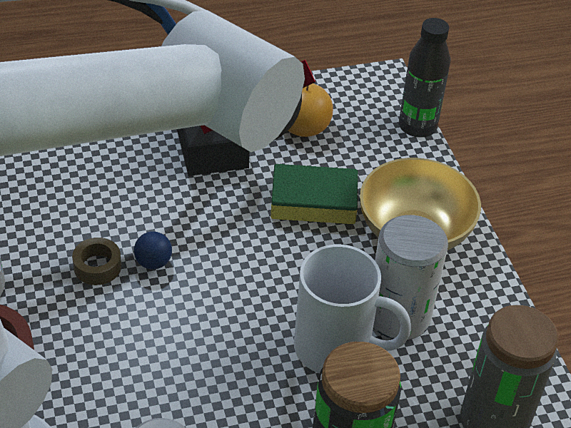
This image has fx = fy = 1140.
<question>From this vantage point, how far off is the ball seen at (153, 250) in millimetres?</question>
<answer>about 1168 millimetres</answer>
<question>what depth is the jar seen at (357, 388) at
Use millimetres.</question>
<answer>about 968 millimetres</answer>
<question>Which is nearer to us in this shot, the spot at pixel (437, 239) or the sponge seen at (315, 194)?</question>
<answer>the spot at pixel (437, 239)</answer>
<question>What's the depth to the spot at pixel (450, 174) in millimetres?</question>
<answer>about 1259 millimetres</answer>
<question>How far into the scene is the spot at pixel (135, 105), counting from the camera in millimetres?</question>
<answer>about 764 millimetres</answer>
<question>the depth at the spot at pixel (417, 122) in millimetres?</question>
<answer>about 1340 millimetres</answer>
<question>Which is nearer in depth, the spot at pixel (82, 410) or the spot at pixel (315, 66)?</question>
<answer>the spot at pixel (82, 410)</answer>
